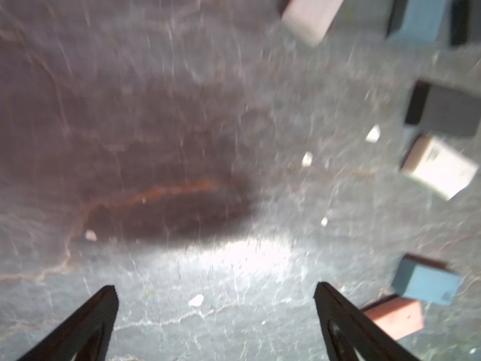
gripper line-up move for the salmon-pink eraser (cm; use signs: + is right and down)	(14, 6)
